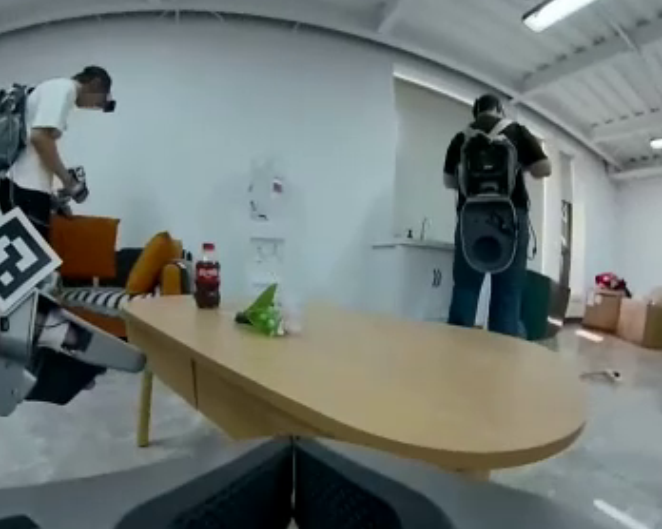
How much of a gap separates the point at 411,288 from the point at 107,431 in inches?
77.35

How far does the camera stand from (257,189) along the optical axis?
193.9 cm

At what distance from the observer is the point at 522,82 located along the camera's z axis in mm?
2994

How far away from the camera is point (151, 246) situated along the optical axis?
1390 millimetres

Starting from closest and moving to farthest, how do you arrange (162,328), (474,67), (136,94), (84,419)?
(162,328)
(84,419)
(136,94)
(474,67)

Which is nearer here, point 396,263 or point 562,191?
point 396,263

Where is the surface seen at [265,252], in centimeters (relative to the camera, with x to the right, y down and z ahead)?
(-43.6, -8.7, 189.1)

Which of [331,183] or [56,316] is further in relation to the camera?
[331,183]

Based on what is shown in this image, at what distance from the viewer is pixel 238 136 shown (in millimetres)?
2143

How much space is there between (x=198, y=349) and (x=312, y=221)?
2.044 m

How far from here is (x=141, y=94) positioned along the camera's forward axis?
1.880 meters

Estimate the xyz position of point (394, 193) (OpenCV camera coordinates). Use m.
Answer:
(0.594, -0.667, 2.672)

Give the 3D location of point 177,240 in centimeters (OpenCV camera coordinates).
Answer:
(-103.9, -18.2, 181.4)

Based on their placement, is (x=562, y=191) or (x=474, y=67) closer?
(x=474, y=67)

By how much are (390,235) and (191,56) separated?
230.5 cm

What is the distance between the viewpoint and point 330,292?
2.392 metres

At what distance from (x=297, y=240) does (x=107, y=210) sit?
150.6cm

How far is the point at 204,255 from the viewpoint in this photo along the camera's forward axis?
0.659 meters

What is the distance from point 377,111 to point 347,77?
0.417 meters

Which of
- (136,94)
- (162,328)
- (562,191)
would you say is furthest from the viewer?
(562,191)

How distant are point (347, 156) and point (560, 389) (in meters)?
2.420

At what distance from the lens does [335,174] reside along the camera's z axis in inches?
94.85

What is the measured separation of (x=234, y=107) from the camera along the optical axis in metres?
2.132
